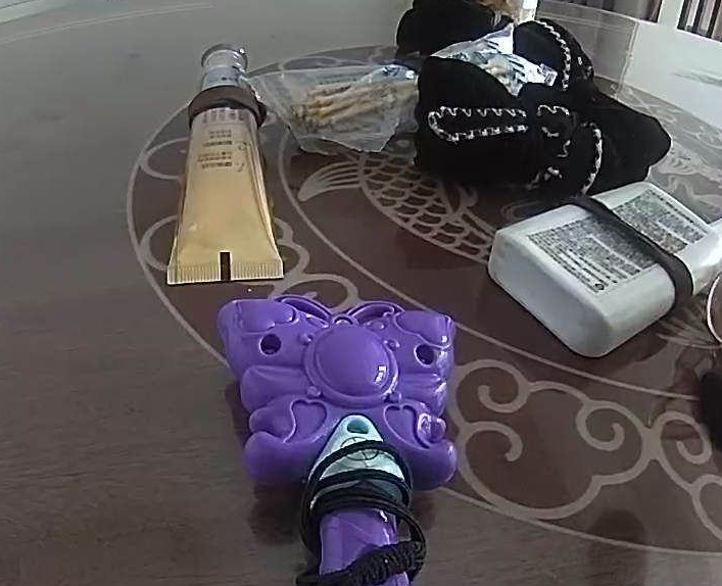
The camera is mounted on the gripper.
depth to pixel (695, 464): 15.0 centimeters
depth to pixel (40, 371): 15.2 centimeters
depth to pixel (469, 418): 15.2 centimeters
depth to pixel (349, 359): 13.0 centimeters
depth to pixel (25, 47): 37.0 centimeters
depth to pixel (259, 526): 12.4 centimeters
